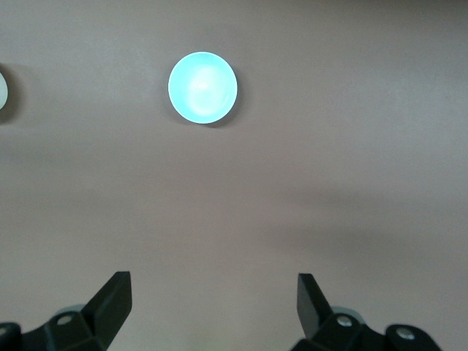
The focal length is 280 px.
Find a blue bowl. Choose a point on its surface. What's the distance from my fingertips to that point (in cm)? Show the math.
Where the fingertips would meet: at (217, 279), depth ≈ 16.4 cm
Blue bowl: at (202, 86), depth ≈ 52.6 cm
Forward = object depth − fingertip depth = 52.6 − 16.4 = 36.2 cm
Right of the fingertips ≈ -5.0 cm
Down from the fingertips ≈ -22.7 cm
Total distance = √(forward² + right² + down²) = √(36.2² + (-5.0)² + (-22.7)²) = 43.0 cm
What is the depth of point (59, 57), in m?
0.528
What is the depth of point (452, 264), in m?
0.591
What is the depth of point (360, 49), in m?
0.515
